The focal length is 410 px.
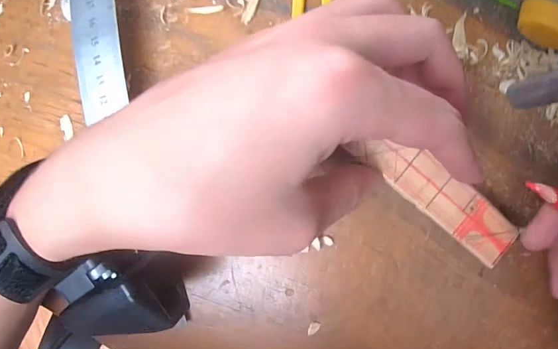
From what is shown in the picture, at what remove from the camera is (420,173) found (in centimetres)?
17.1

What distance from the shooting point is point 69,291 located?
15.5 cm

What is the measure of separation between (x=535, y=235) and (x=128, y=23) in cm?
21.9

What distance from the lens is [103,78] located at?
0.179 m

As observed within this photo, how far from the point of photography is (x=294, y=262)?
19.3cm

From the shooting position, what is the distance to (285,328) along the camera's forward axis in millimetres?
195

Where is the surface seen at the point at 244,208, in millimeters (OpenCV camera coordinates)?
(-10, 9, 112)

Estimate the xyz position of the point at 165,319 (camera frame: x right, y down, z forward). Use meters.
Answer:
(-0.048, 0.056, 0.154)

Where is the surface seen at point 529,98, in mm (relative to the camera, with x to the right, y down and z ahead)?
(121, -44, 174)

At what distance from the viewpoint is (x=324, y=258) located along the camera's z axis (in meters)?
0.191

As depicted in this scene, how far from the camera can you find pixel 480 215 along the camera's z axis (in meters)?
0.168

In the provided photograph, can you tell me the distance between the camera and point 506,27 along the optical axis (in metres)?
0.172

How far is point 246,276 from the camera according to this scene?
196 mm
